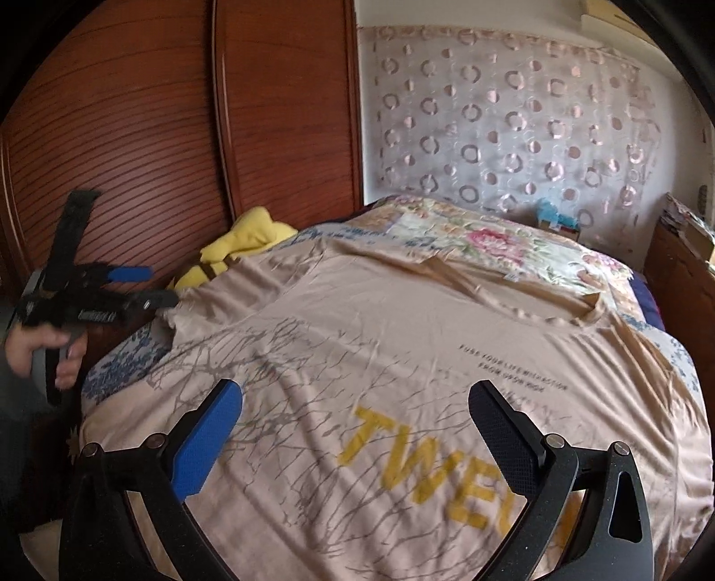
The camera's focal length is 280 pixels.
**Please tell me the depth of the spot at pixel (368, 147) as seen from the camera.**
1.994m.

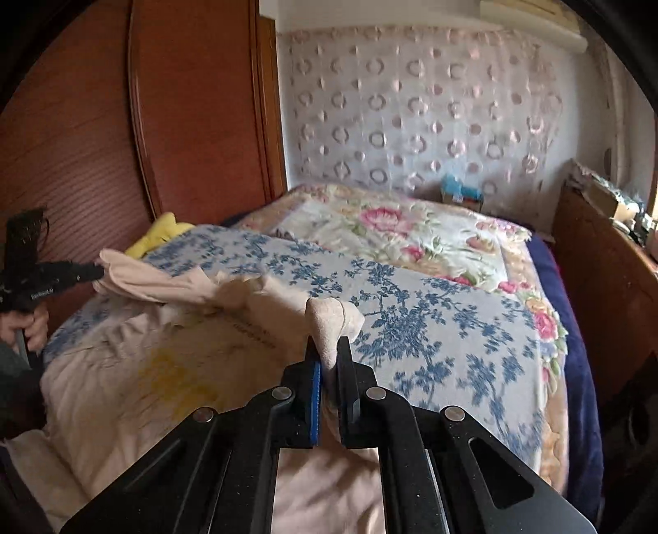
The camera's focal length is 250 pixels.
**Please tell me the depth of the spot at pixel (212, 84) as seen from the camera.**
0.741m.

